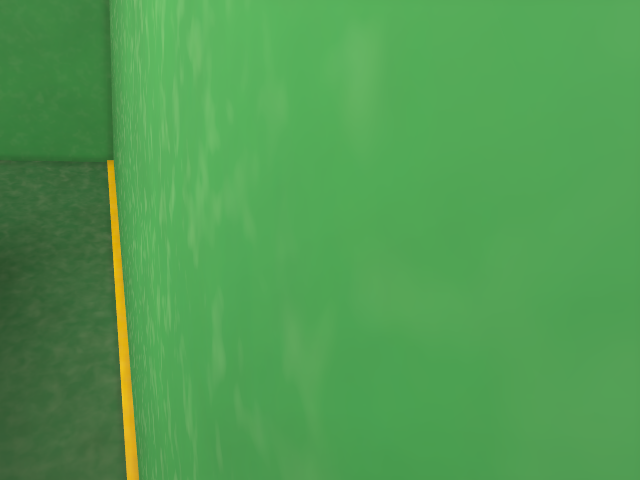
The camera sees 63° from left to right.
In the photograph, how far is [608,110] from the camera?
6.9 centimetres

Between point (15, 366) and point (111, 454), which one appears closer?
point (111, 454)

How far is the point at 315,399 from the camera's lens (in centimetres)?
17.2

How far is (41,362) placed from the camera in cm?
163.8

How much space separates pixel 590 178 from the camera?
2.84 inches

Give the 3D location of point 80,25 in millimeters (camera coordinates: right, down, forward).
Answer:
(-1023, -916, 2222)

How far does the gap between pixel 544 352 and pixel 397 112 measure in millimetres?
62

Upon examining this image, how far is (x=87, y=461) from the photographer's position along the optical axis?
1.42 m

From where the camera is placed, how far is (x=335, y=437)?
0.16m

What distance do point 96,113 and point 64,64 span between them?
0.839 feet

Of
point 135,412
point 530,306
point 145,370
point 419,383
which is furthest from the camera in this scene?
point 135,412

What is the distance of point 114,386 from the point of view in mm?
1624

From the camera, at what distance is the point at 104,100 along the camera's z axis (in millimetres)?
2446

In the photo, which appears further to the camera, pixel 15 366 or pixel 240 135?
pixel 15 366

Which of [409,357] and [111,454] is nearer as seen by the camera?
[409,357]

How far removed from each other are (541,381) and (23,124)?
108.59 inches

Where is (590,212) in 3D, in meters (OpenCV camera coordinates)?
(0.038, -0.004, 0.072)

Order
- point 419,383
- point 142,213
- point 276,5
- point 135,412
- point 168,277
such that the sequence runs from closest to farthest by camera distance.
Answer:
point 419,383
point 276,5
point 168,277
point 142,213
point 135,412

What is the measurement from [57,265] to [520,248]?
217.0 centimetres

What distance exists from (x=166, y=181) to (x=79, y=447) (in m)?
1.22

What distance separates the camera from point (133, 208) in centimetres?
113.1

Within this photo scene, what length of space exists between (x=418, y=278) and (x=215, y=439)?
0.902ft

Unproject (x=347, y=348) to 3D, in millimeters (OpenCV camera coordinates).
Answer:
(8, 31, 148)
